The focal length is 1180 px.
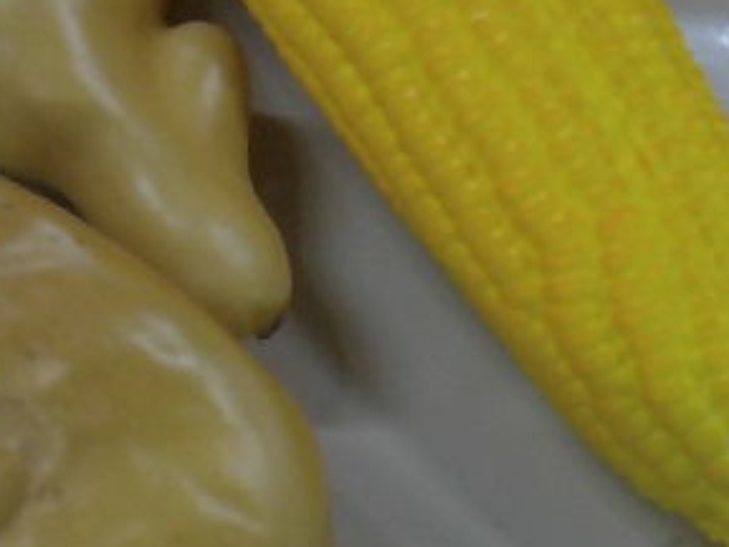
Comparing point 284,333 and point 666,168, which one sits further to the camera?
point 284,333

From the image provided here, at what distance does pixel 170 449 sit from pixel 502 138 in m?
0.063

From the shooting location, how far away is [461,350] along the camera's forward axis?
198 mm

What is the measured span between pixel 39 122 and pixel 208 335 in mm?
44

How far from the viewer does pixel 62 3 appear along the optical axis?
0.547 feet

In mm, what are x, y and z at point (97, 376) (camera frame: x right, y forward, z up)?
(-31, 138, -12)

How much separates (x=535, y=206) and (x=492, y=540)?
0.059 metres

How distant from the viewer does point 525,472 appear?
0.191m

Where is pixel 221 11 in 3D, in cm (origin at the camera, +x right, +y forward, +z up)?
(-2.3, 19.3, 4.2)

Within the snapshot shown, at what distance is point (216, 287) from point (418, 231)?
3.0cm

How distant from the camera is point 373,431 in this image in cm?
19.5

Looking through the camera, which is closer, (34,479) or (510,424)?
(34,479)

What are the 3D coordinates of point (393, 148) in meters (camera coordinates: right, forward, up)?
(0.004, 0.171, 0.018)

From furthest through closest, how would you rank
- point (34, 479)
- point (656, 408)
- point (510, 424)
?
point (510, 424)
point (656, 408)
point (34, 479)

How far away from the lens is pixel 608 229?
0.163 m

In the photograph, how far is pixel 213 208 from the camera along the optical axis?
0.543ft

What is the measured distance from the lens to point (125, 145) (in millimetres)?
166

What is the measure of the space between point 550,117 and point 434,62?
0.058 feet

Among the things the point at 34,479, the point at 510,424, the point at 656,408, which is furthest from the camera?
the point at 510,424

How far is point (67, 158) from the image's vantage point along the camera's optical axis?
16.7cm

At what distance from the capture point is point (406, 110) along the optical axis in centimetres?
16.7
